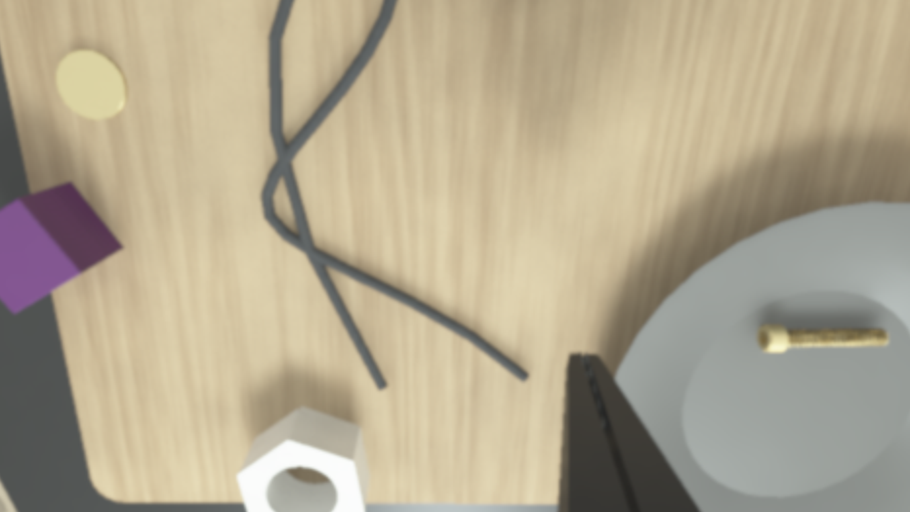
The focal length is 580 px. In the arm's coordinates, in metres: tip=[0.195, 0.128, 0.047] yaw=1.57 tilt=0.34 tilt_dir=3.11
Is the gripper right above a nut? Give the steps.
Nut: pixel (295, 497)
Where the gripper would land: (546, 288)
Gap right in the image ≈ -0.087 m
Gap up in the image ≈ -0.079 m
Image right, in the arm's axes = (cos(yaw), sin(yaw)) = (cos(1.57), sin(1.57)) = (0.001, 1.000)
Image up, in the arm's axes = (-sin(yaw), cos(yaw)) = (-1.000, 0.001)
Move = gap right × image right + gap up × image up = -0.087 × (0.001, 1.000) + (-0.079) × (-1.000, 0.001) = (0.079, -0.087) m
Goal = tip + move = (0.195, 0.128) + (0.079, -0.087) = (0.274, 0.041) m
Length of the move = √(0.079² + (-0.087)²) = 0.118 m
Lined up (within 0.02 m)? 0.118 ≥ 0.02, so no
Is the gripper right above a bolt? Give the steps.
Bolt: pixel (817, 337)
Where the gripper would land: (546, 288)
Gap right in the image ≈ 0.089 m
Gap up in the image ≈ -0.012 m
Image right, in the arm's axes = (cos(yaw), sin(yaw)) = (cos(1.57), sin(1.57)) = (0.001, 1.000)
Image up, in the arm's axes = (-sin(yaw), cos(yaw)) = (-1.000, 0.001)
Move = gap right × image right + gap up × image up = 0.089 × (0.001, 1.000) + (-0.012) × (-1.000, 0.001) = (0.012, 0.089) m
Goal = tip + move = (0.195, 0.128) + (0.012, 0.089) = (0.207, 0.217) m
Length of the move = √(0.012² + 0.089²) = 0.090 m
Lined up (within 0.02 m)? 0.090 ≥ 0.02, so no
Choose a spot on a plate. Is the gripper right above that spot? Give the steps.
Plate: pixel (848, 419)
Where the gripper would land: (546, 288)
Gap right in the image ≈ 0.115 m
Gap up in the image ≈ -0.048 m
Image right, in the arm's axes = (cos(yaw), sin(yaw)) = (cos(1.57), sin(1.57)) = (0.001, 1.000)
Image up, in the arm's axes = (-sin(yaw), cos(yaw)) = (-1.000, 0.001)
Move = gap right × image right + gap up × image up = 0.115 × (0.001, 1.000) + (-0.048) × (-1.000, 0.001) = (0.048, 0.115) m
Goal = tip + move = (0.195, 0.128) + (0.048, 0.115) = (0.243, 0.243) m
Length of the move = √(0.048² + 0.115²) = 0.125 m
Lined up (within 0.02 m)? 0.125 ≥ 0.02, so no
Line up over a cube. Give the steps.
Cube: pixel (38, 245)
Where the gripper would land: (546, 288)
Gap right in the image ≈ -0.147 m
Gap up in the image ≈ 0.020 m
Image right, in the arm's axes = (cos(yaw), sin(yaw)) = (cos(1.57), sin(1.57)) = (0.001, 1.000)
Image up, in the arm's axes = (-sin(yaw), cos(yaw)) = (-1.000, 0.001)
Move = gap right × image right + gap up × image up = -0.147 × (0.001, 1.000) + 0.020 × (-1.000, 0.001) = (-0.020, -0.147) m
Goal = tip + move = (0.195, 0.128) + (-0.020, -0.147) = (0.175, -0.019) m
Length of the move = √((-0.020)² + (-0.147)²) = 0.148 m
Lined up to begin with (within 0.02 m)? 0.148 ≥ 0.02, so no
